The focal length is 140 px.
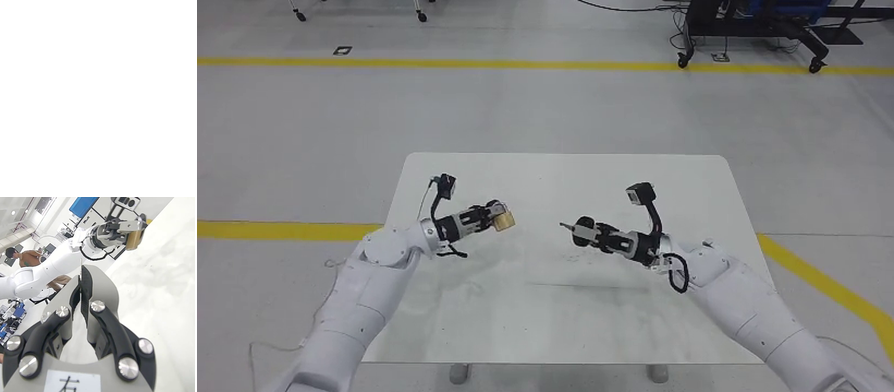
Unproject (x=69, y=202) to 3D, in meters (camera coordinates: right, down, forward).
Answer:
(-1.177, -4.175, 5.522)

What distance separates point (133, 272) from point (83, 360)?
13.11 inches

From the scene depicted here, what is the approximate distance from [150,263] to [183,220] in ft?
0.52

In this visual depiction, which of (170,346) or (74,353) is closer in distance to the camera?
(170,346)

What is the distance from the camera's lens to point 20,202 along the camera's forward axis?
15.667 feet

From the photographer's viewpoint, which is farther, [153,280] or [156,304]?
[153,280]

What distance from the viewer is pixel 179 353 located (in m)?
0.26

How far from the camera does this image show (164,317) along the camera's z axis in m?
0.31

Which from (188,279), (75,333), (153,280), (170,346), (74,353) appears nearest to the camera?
(170,346)

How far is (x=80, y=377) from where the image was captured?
65mm

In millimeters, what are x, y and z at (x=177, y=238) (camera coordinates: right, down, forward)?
(228, -160, 396)

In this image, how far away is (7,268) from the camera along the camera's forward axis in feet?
16.34

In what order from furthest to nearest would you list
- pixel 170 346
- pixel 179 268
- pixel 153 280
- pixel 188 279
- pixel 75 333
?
pixel 75 333, pixel 153 280, pixel 179 268, pixel 188 279, pixel 170 346

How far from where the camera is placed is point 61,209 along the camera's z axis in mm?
5584

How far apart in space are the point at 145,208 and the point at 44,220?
4.80 metres

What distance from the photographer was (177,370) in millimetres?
246

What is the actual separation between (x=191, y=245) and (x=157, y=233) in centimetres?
16.8

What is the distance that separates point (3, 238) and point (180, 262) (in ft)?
22.64

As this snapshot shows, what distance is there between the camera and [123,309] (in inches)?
16.95

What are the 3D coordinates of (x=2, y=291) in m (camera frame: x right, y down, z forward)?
(-0.347, -0.007, 0.452)

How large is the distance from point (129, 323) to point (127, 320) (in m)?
0.01

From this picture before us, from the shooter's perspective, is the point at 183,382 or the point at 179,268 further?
the point at 179,268

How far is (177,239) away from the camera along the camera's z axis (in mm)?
392
